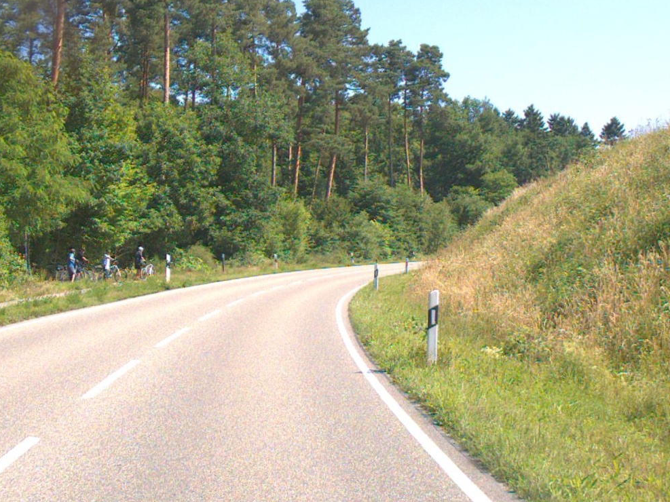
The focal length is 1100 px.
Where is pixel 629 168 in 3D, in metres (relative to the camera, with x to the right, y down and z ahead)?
(7.00, -1.89, 26.94)

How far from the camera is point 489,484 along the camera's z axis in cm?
746

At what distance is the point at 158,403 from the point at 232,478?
11.2ft

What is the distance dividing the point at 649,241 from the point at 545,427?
9.18 metres

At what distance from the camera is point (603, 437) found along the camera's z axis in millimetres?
8992

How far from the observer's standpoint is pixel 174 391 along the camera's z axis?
1141 cm

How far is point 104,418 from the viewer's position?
31.1 feet

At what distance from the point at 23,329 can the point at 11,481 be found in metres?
12.3

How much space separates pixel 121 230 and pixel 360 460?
54163mm

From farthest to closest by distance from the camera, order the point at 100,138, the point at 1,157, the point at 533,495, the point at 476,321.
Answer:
1. the point at 100,138
2. the point at 1,157
3. the point at 476,321
4. the point at 533,495

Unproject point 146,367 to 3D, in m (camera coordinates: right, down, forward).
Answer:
(-2.37, 1.40, 13.61)

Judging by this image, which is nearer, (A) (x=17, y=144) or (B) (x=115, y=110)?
(A) (x=17, y=144)

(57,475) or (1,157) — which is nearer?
(57,475)

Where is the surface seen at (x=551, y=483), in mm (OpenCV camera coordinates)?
(1350, 1389, 7036)

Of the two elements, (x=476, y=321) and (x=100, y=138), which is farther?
(x=100, y=138)

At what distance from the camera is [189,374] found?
13031mm

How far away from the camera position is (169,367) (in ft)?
45.0

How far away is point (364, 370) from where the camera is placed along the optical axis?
46.4 feet

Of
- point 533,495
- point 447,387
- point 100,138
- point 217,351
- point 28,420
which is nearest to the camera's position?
point 533,495

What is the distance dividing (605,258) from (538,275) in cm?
349

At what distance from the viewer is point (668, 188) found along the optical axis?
18.4 meters

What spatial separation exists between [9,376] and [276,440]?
192 inches

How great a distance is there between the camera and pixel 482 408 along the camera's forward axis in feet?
32.2
